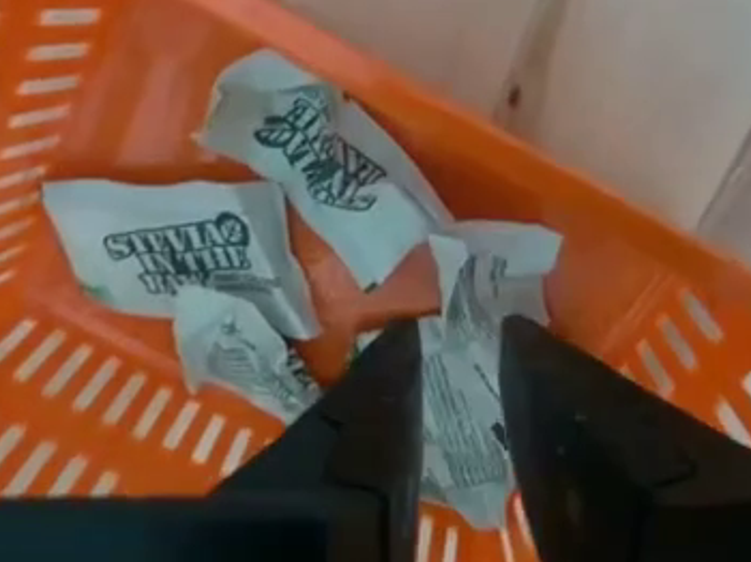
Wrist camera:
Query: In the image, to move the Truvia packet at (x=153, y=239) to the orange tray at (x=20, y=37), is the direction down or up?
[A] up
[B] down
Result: A
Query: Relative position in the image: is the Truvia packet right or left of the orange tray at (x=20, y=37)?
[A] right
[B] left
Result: A
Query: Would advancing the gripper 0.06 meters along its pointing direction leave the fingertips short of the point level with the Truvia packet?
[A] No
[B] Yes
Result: A
